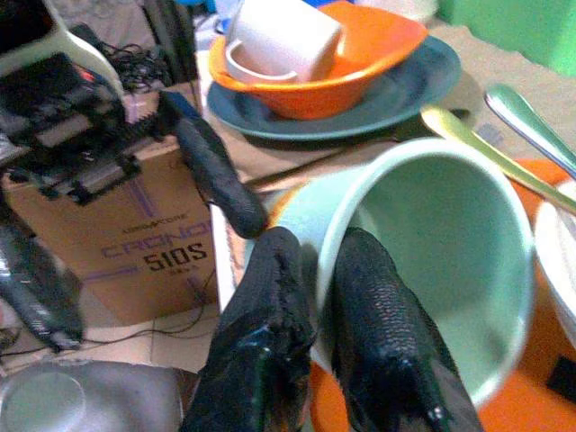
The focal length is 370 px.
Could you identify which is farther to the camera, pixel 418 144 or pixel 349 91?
pixel 349 91

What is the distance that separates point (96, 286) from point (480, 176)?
1027 millimetres

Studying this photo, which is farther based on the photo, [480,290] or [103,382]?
[103,382]

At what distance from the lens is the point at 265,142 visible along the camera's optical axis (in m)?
0.304

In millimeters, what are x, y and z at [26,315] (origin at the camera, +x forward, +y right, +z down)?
(114, -82, 32)

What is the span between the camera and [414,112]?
254 millimetres

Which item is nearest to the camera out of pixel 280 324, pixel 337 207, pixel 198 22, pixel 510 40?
pixel 280 324

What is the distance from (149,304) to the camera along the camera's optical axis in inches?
40.43

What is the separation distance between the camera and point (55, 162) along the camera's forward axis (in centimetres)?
15.6

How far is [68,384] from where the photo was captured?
309 mm

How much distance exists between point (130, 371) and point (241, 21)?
311 millimetres

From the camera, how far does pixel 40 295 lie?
12.2cm

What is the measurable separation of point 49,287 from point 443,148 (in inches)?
5.39

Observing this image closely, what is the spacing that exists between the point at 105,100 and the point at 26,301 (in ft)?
0.251

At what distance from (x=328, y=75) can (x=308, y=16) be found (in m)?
0.061

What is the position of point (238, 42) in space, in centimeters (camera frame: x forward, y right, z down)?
(29.0, -4.0, -13.8)

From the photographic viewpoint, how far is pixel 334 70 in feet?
1.163

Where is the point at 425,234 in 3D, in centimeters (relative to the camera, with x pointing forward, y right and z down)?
(13.7, 5.2, 0.7)

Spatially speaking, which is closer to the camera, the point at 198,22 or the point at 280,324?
the point at 280,324

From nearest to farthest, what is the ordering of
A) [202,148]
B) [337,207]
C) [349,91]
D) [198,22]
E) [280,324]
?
[280,324] < [337,207] < [202,148] < [349,91] < [198,22]

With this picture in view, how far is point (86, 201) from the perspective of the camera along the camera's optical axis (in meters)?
0.169

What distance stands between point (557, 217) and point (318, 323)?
10.1cm

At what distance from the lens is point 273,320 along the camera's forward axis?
0.200 feet
